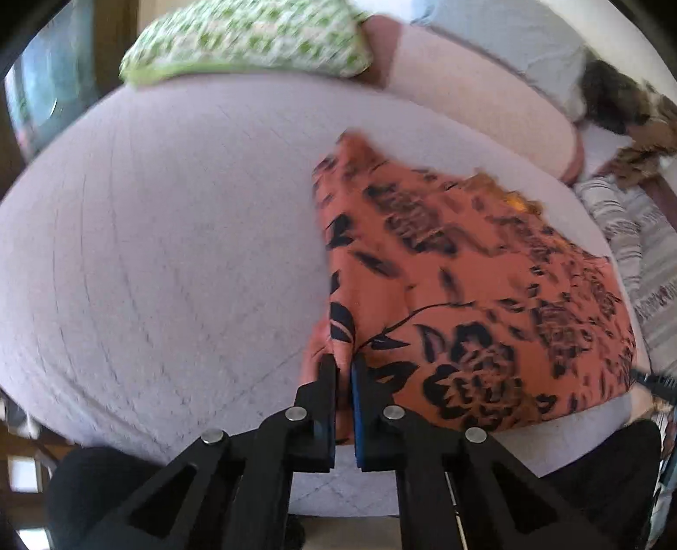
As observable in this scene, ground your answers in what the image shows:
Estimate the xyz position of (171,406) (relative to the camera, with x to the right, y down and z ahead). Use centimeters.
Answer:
(-9.3, 7.2, 11.4)

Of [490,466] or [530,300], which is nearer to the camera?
[490,466]

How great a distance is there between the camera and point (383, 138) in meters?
0.364

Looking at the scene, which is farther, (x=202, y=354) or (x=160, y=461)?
(x=202, y=354)

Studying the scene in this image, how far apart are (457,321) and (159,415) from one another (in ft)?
0.587

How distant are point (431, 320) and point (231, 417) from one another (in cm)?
12.3

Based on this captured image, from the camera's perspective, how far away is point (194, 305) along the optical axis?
15.8 cm

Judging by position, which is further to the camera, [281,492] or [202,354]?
[202,354]

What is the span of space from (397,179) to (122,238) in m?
0.248

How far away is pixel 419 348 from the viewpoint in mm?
128

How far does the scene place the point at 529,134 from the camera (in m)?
0.537

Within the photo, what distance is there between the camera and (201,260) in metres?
0.179

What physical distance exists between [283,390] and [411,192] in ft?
0.621

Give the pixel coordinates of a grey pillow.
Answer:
(514, 32)

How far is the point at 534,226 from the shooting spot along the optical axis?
27.0 cm

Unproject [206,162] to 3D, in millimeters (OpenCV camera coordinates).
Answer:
(-138, -120, 239)

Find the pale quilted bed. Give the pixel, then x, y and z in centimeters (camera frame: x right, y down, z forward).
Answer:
(165, 254), at (-13.1, -1.8, 17.3)

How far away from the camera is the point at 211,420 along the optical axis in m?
0.117

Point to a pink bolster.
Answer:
(483, 89)

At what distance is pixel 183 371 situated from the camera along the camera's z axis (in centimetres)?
12.8
